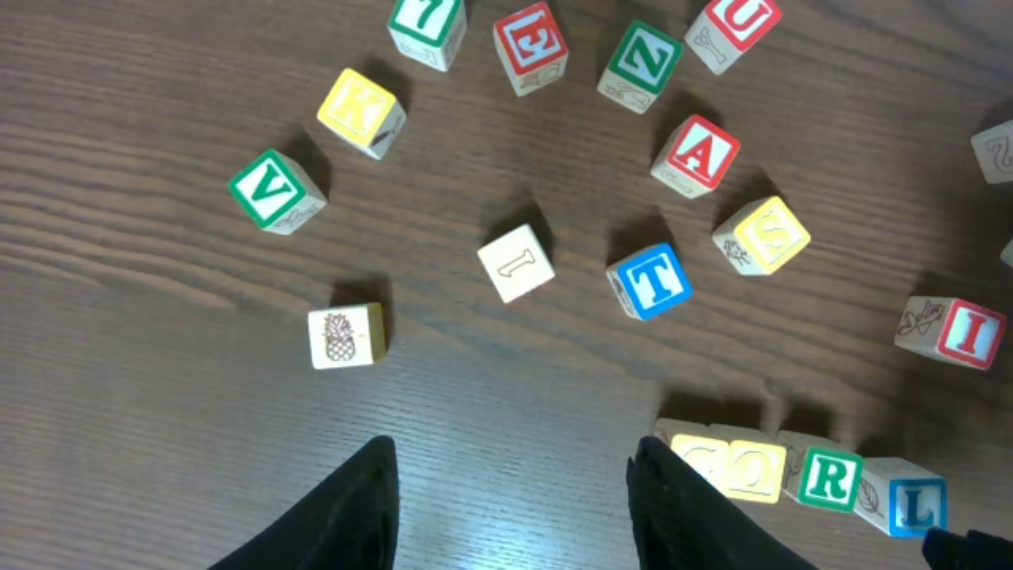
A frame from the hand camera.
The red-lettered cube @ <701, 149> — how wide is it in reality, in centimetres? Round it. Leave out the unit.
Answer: 3
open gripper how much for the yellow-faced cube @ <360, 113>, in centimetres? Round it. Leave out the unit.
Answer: 4
